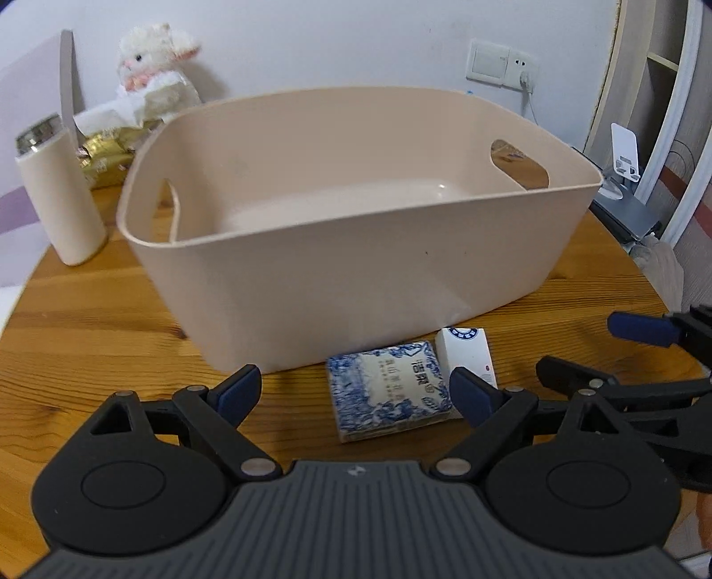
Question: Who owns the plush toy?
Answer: The photo can't show who owns the plush toy.

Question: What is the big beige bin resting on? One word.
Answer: Table

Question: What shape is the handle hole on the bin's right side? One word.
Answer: Oval

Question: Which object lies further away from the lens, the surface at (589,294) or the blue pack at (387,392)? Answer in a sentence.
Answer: Out of the surface at (589,294) and the blue pack at (387,392), the one further from the camera is the surface at (589,294).

